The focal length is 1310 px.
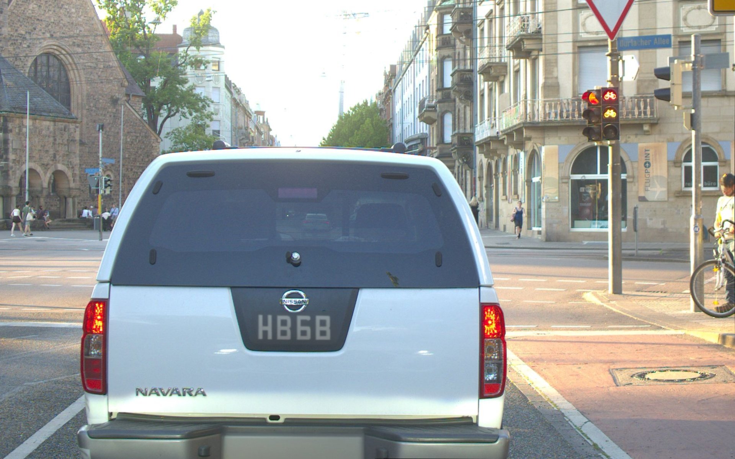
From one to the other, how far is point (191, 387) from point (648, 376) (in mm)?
6691

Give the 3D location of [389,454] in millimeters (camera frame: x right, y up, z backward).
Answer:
(99, -907, -5206)

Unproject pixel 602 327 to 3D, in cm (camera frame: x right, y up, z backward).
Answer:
(275, -119, -1516)

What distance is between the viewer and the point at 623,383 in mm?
10815

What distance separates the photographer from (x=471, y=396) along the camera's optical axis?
5.23 m

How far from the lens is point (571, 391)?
34.4 feet

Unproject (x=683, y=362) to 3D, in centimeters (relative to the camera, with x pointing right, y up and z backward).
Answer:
(290, -125, -1193)

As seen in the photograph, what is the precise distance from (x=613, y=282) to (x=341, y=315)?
1838cm

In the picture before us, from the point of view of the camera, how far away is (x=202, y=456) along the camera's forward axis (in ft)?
17.2

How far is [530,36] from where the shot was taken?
2071 inches

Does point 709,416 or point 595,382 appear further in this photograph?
point 595,382

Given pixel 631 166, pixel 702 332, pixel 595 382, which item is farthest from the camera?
pixel 631 166

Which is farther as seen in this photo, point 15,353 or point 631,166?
point 631,166

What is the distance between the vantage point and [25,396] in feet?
32.7

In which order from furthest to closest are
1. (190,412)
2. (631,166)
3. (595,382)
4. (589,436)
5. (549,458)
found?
1. (631,166)
2. (595,382)
3. (589,436)
4. (549,458)
5. (190,412)

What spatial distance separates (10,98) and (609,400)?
2769 inches

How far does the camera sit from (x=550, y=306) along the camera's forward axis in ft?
60.9

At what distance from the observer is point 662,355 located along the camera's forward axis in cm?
1242

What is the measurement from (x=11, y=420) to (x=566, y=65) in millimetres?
44519

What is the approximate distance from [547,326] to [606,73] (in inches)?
1462

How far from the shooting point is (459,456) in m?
5.16

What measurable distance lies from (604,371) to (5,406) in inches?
202

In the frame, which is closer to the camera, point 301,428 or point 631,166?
point 301,428
